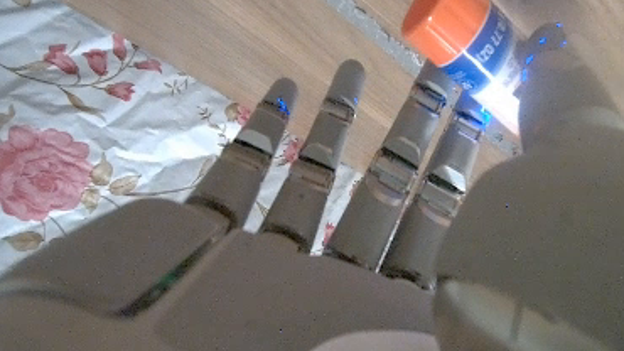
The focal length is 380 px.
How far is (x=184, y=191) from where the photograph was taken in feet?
1.439

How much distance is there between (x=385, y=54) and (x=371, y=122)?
11.7cm

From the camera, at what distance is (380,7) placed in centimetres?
21.5

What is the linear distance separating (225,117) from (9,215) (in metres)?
0.203

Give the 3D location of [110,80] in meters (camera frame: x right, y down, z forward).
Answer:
(-0.193, -0.087, 0.407)

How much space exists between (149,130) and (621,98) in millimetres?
414

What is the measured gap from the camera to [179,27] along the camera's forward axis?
0.339 meters

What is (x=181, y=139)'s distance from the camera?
1.433 feet

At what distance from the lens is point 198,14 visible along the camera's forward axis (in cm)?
30.5

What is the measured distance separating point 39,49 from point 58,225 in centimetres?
14.8

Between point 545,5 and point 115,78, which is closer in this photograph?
point 545,5

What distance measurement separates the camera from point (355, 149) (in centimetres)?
46.1

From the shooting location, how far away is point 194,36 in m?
0.343

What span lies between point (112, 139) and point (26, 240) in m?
0.106

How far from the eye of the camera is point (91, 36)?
40.1 cm

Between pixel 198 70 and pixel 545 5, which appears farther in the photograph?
pixel 198 70

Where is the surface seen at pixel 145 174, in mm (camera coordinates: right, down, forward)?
(-166, -1, 422)

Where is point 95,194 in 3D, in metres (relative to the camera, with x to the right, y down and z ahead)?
(-0.203, 0.017, 0.402)

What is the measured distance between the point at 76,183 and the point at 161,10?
0.176 meters

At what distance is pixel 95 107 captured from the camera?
40.0 centimetres
